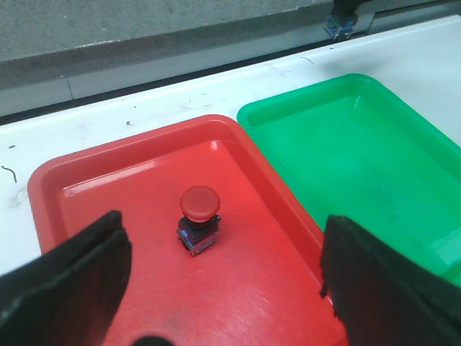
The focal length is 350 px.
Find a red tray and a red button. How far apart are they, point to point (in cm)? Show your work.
Red tray: at (247, 291), depth: about 35.5 cm
Red button: at (199, 202), depth: about 33.2 cm
Offset in the image plane: about 10.3 cm
Depth offset = 35.5 - 33.2 = 2.3 cm
Distance = sqrt(offset in the image plane^2 + depth offset^2) = sqrt(10.3^2 + 2.3^2) = 10.6 cm
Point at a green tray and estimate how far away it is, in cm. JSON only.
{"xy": [354, 153], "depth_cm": 50.3}
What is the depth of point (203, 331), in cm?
32.7
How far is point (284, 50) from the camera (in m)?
0.660
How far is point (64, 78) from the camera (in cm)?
47.4
